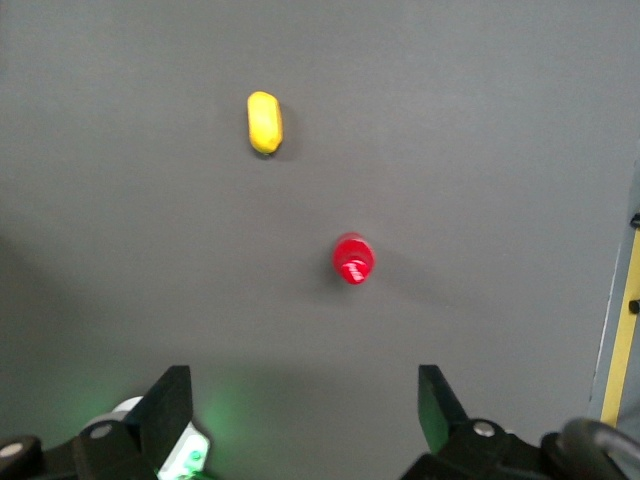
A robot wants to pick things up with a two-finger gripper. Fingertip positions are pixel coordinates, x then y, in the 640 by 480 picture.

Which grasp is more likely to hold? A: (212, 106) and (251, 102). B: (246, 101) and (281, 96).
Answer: B

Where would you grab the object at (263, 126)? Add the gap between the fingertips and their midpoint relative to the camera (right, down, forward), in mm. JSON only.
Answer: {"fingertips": [[246, 126], [288, 124]], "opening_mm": 60, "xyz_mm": [-81, -163, 545]}

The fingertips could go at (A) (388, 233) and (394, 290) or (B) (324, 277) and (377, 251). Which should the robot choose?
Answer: B

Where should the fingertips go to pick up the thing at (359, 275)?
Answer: [[350, 238], [356, 294]]

